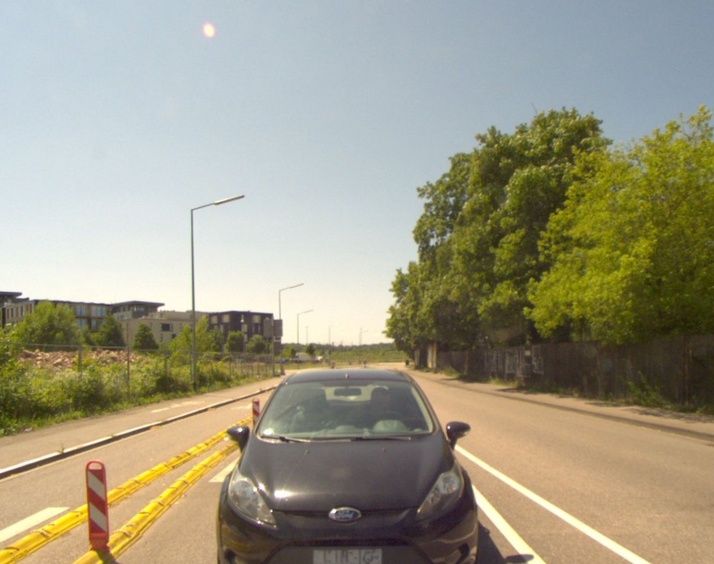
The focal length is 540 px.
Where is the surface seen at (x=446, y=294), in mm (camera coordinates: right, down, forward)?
(4342, 703, 26505)

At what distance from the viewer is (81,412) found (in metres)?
14.9

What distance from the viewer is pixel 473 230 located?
82.4ft

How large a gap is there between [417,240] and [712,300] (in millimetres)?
23462

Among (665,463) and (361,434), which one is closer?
(361,434)

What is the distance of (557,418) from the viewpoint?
1497 centimetres

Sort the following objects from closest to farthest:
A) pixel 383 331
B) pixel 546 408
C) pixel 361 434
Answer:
pixel 361 434, pixel 546 408, pixel 383 331

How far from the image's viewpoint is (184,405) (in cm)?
1945

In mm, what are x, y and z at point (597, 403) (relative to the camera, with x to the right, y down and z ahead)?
(8015, 4069, 17669)

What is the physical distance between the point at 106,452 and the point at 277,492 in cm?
839

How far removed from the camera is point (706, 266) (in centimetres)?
1428

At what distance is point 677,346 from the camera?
49.8 feet

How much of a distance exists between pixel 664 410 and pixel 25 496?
15324mm

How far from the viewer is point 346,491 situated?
315 centimetres

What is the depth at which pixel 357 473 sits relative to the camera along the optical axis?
3.29 m

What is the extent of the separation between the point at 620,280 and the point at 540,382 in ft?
37.9

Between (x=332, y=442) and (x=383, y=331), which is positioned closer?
(x=332, y=442)

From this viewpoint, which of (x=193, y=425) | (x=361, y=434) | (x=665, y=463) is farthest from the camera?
(x=193, y=425)

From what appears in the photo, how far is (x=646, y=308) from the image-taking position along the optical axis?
1473cm

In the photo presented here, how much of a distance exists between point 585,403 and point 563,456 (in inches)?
385

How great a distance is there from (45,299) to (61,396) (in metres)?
59.5

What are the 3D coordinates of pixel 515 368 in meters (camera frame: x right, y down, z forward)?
(8.07, 4.47, 27.34)

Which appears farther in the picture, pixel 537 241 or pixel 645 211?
pixel 537 241
